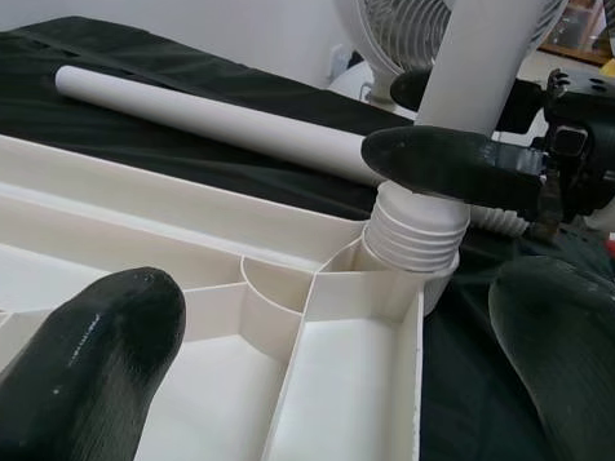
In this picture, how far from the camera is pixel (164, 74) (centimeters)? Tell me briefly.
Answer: In camera coordinates, pixel (164, 74) has a depth of 51.5 centimeters.
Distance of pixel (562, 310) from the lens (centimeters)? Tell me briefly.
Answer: The camera sees pixel (562, 310) at a depth of 7.9 centimeters.
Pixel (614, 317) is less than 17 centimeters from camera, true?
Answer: yes
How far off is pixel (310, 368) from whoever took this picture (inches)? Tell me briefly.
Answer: Relative to the camera, pixel (310, 368) sits at a depth of 8.8 inches.
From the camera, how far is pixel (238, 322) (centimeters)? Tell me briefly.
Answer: Measured from the camera, pixel (238, 322) is 23.8 centimeters away.
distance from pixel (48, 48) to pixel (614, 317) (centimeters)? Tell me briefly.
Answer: The straight-line distance between pixel (48, 48) and pixel (614, 317) is 57.6 centimeters.
